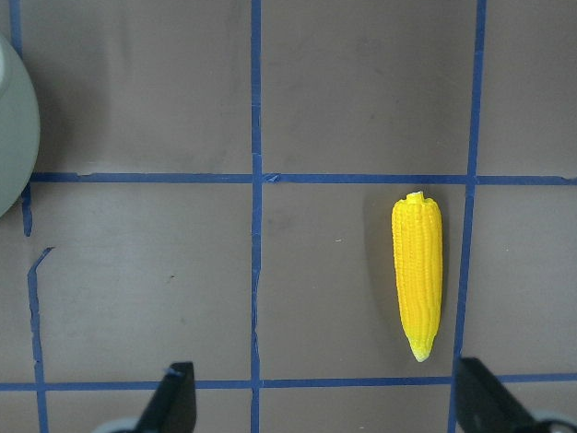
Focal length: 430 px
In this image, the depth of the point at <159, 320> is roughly 18.7in.
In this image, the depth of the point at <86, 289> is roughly 18.3in.
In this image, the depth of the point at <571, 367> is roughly 20.0in.
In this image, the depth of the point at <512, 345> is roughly 19.7in.
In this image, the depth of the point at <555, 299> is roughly 19.5in.
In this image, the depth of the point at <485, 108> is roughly 18.0in.
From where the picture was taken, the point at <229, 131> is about 17.7in away.
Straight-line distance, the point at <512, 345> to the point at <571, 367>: 3.2in.
